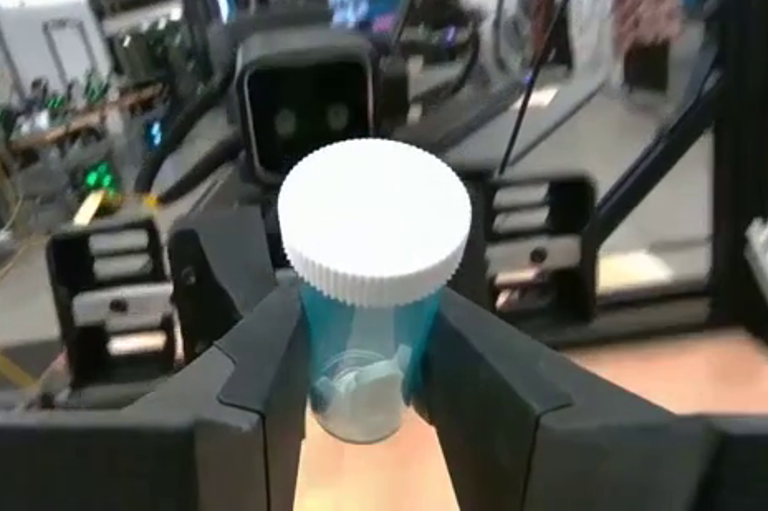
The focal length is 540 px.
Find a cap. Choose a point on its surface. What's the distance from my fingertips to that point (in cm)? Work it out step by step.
Where the fingertips would meet: at (360, 312), depth ≈ 11.0 cm
Cap: at (374, 204), depth ≈ 6.6 cm
Ahead = object depth − fingertip depth = 6.6 − 11.0 = -4.4 cm
Right of the fingertips ≈ -0.2 cm
Down from the fingertips ≈ -2.1 cm
Total distance = √(ahead² + right² + down²) = √((-4.4)² + (-0.2)² + (-2.1)²) = 4.9 cm
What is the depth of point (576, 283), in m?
0.188
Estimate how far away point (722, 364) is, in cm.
45.1
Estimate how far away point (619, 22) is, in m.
3.932
